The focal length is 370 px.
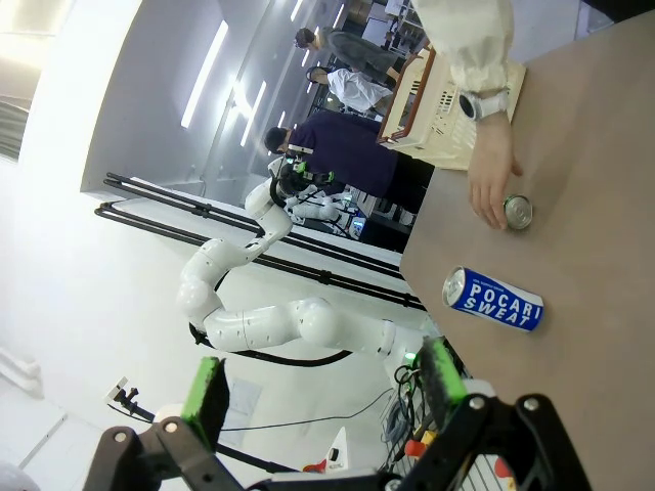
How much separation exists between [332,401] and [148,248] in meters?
1.40

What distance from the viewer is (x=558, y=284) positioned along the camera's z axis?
16.06 inches

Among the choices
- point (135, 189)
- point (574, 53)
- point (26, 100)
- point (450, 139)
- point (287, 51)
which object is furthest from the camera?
point (287, 51)

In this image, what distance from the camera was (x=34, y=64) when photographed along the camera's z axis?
1.97m

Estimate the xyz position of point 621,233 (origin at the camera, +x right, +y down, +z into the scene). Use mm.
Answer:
(325, -21, 315)

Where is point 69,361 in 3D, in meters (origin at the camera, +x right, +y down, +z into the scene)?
(-1.751, 0.739, 1.988)

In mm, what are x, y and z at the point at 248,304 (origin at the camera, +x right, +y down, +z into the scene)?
(-399, 260, 1810)

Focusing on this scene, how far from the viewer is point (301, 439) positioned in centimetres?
221.1

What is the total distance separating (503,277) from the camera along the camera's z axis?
1.794 ft

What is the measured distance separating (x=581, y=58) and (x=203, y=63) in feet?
9.71

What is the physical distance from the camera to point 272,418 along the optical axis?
2144 millimetres

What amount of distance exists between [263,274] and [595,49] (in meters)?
1.59

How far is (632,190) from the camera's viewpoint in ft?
1.01

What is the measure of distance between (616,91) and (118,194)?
2223mm

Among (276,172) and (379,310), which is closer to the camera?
(276,172)

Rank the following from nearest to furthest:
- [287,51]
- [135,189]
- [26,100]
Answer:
[135,189] < [26,100] < [287,51]

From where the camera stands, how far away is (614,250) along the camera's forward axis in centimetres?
32.2

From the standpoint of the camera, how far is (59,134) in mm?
1665

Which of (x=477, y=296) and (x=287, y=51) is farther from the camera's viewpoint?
(x=287, y=51)

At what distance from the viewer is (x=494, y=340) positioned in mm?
514

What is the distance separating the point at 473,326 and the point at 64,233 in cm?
217.6

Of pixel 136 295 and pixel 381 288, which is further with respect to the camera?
pixel 136 295

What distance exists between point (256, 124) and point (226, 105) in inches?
43.01
